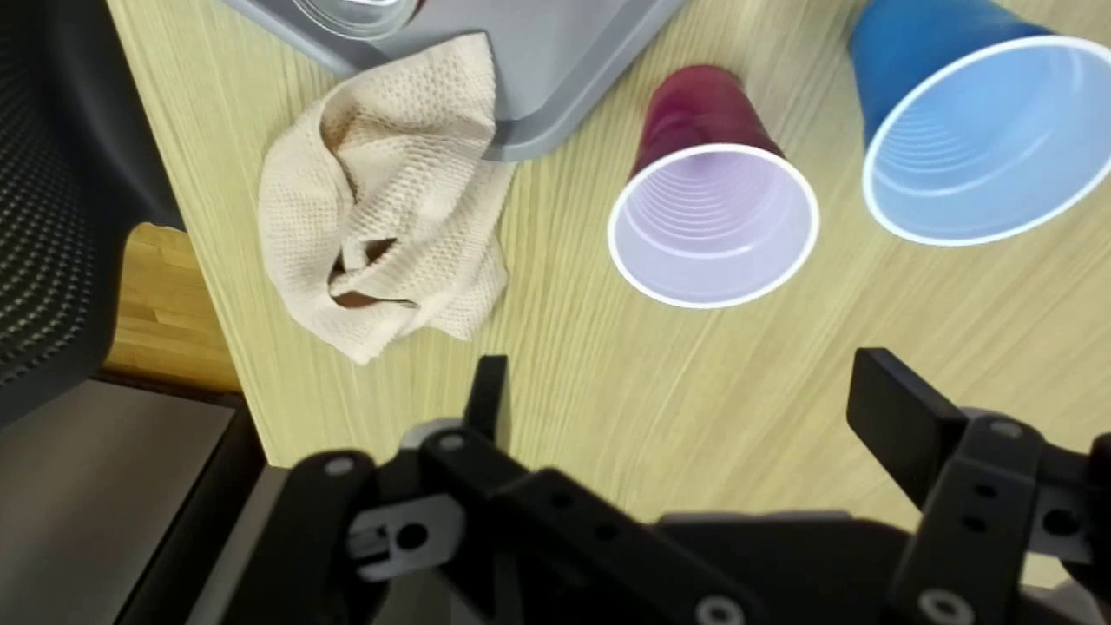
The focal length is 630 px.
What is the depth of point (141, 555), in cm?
148.5
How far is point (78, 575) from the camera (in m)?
1.427
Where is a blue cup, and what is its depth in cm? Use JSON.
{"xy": [982, 148], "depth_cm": 29.8}
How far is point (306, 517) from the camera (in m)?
0.093
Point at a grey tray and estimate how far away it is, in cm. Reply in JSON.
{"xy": [556, 53], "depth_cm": 35.2}
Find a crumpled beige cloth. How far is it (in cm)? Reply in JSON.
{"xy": [409, 200], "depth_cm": 35.7}
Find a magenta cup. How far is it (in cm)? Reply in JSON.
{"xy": [712, 226], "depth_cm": 34.6}
